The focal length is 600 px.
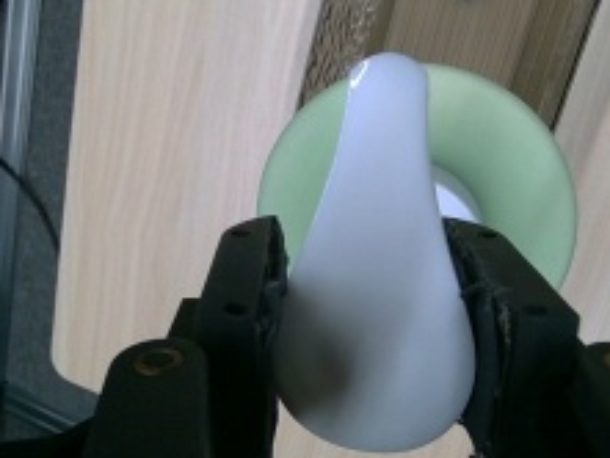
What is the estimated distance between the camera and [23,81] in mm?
1300

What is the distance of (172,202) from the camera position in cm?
52.4

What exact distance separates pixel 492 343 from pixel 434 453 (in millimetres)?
460

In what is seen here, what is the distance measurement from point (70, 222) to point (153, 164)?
111 mm

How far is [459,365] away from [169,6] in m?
0.46

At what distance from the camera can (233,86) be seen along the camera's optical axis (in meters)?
0.48

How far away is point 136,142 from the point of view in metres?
0.52

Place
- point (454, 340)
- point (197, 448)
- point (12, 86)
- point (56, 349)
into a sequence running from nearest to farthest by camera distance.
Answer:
point (197, 448) < point (454, 340) < point (56, 349) < point (12, 86)

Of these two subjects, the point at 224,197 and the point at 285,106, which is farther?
the point at 224,197

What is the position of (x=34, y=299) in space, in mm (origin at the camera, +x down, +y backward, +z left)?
(172, -1453, 661)

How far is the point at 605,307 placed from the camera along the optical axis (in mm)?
432

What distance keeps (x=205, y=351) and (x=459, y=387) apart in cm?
3.8

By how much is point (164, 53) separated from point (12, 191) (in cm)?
105.3

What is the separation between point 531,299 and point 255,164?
0.42 meters

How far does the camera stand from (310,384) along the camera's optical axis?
91 millimetres

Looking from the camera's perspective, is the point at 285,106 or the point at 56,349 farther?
the point at 56,349

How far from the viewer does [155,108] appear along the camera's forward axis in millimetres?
508

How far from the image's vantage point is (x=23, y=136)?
1338mm

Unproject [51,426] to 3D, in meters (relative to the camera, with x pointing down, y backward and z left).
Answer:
(0.512, -1.534, 0.657)

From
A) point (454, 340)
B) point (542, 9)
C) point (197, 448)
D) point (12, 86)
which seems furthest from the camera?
point (12, 86)

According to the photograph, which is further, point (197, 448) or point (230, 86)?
point (230, 86)

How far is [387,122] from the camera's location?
0.370 feet

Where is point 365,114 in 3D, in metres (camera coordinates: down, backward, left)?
(-0.022, -0.115, -0.012)
